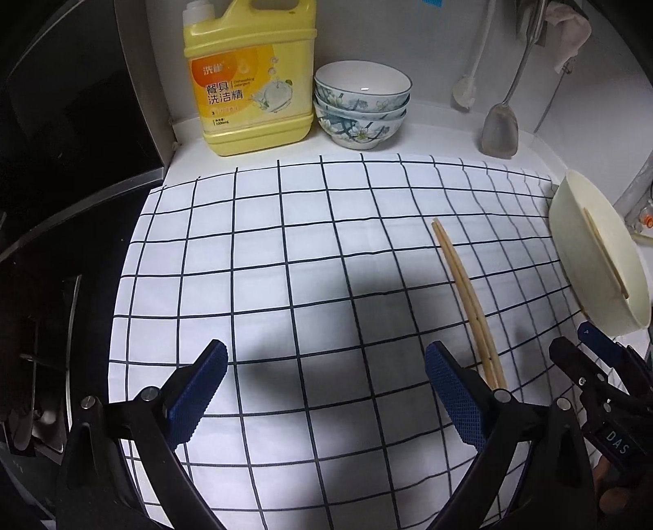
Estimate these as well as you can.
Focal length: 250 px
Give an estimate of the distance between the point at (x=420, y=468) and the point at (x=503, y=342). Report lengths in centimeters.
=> 13.3 cm.
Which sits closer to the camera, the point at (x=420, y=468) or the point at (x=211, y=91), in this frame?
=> The point at (x=420, y=468).
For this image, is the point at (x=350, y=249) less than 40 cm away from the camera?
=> Yes.
